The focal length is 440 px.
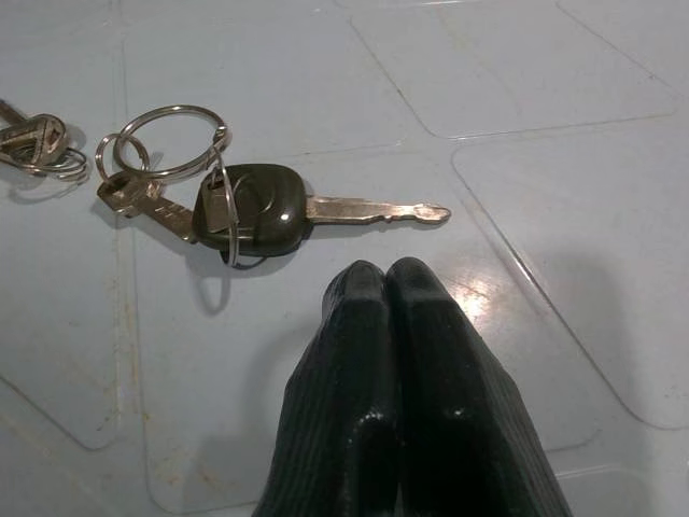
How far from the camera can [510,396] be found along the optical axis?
0.065m

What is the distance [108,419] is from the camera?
0.327 ft

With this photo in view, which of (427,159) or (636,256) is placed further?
(427,159)

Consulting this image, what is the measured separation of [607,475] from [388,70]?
0.163 m

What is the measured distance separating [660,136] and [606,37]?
0.073 meters

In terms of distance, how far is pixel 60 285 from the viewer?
12.2 cm

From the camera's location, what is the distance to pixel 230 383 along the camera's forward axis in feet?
0.344

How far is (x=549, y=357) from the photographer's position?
0.109 meters

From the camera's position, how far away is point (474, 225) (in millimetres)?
135

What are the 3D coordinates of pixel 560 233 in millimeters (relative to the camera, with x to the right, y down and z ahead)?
(67, -6, 133)

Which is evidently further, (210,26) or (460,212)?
(210,26)

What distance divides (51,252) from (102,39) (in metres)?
0.126

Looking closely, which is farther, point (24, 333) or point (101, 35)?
point (101, 35)

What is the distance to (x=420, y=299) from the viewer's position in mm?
78

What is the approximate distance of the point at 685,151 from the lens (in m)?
0.156

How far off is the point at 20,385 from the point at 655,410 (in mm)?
149

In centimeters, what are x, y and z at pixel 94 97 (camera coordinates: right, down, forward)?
(-9.9, -6.2, 17.4)

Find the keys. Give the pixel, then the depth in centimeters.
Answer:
(231,205), 12.0 centimeters
